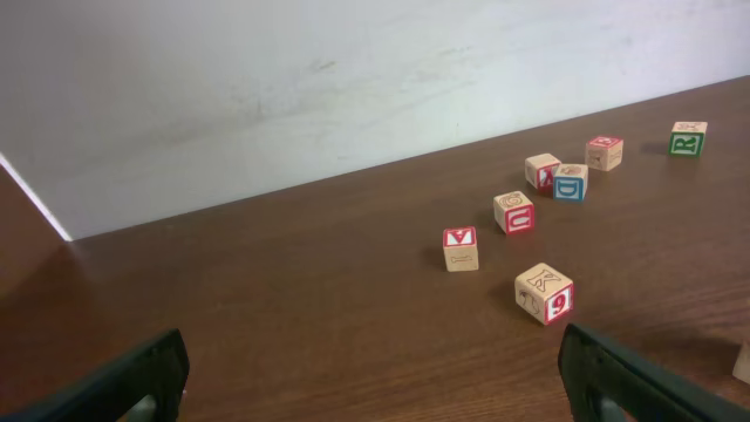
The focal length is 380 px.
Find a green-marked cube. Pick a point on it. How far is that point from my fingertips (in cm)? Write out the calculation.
Where the fingertips would meet: at (371, 346), depth: about 9.5 cm
Green-marked cube: at (688, 130), depth: about 42.9 cm
Forward = object depth - fingertip depth = 42.9 - 9.5 = 33.4 cm
Right of the fingertips: about 35.8 cm
Down from the fingertips: about -12.6 cm
Total distance = sqrt(forward^2 + right^2 + down^2) = sqrt(33.4^2 + 35.8^2 + (-12.6)^2) = 50.6 cm
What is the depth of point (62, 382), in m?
0.36
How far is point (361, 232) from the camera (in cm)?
46.7
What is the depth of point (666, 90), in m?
0.60
